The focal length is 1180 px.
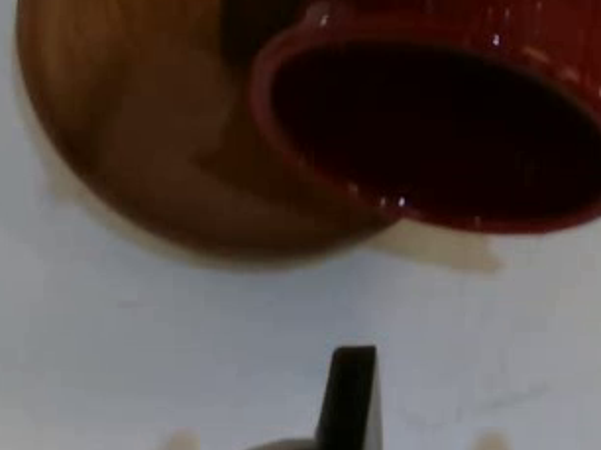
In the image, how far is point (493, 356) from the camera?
367 mm

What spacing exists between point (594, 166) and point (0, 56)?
196mm

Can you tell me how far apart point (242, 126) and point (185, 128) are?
17 millimetres

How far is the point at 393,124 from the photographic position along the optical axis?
0.333 metres

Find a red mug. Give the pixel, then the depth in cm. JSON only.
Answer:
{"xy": [470, 38], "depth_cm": 25.2}

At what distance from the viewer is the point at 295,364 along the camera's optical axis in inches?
14.29

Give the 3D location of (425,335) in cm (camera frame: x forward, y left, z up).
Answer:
(36.8, -3.9, -3.4)

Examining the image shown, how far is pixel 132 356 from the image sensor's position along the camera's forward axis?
36.2 cm

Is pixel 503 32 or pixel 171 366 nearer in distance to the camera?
pixel 503 32

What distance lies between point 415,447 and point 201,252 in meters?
0.088

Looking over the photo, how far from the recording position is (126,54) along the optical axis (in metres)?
0.372

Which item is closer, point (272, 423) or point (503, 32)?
point (503, 32)

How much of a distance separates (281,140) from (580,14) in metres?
0.091

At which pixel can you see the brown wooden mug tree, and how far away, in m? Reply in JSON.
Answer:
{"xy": [167, 79], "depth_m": 0.371}

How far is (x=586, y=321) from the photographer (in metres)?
0.371

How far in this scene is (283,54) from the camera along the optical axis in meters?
0.278

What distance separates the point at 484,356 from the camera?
36.7 cm

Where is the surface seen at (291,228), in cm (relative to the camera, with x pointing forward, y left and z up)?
(36.0, 0.3, -0.1)

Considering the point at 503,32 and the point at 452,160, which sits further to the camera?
the point at 452,160
